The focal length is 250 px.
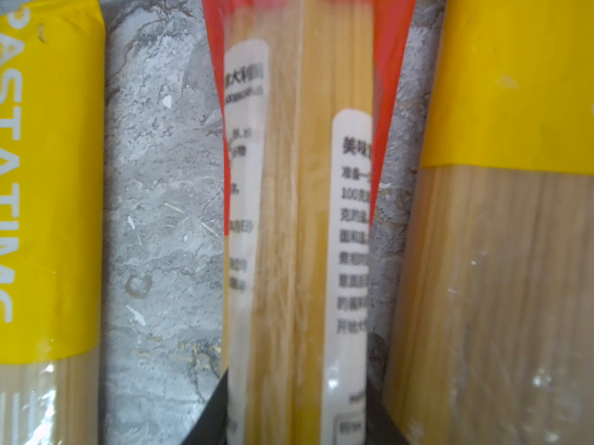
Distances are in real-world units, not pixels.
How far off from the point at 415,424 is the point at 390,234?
64 mm

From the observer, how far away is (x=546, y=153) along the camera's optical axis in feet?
0.260

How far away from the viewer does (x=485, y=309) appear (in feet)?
0.272

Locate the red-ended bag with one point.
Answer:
(296,192)

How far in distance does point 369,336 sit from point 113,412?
0.129 metres

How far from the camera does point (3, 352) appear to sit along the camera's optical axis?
0.102 metres

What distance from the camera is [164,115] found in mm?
124

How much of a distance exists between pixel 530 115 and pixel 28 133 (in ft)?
0.638

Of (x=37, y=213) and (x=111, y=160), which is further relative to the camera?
(x=111, y=160)

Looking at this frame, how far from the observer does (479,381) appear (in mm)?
82

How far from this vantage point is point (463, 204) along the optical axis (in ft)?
0.284

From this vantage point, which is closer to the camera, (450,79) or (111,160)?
(450,79)

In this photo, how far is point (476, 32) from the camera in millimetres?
91

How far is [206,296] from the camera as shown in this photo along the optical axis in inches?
4.66

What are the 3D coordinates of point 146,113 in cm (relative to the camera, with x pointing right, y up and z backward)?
(-7.8, 5.2, -12.5)

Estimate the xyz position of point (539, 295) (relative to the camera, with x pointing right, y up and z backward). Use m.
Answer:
(0.075, -0.021, -0.079)

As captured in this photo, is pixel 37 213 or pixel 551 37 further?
pixel 37 213

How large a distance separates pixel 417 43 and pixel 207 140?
0.105 metres
